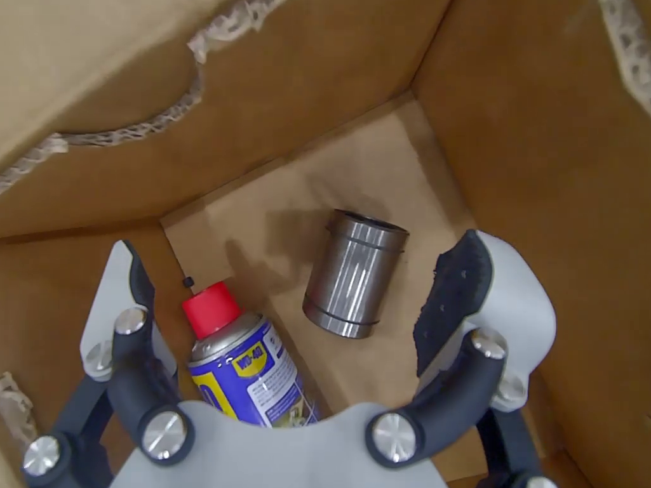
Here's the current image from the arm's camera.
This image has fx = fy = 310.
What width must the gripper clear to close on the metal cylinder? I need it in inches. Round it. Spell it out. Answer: Two inches
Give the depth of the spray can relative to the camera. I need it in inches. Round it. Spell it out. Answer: Seven inches
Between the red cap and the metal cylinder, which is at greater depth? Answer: The red cap
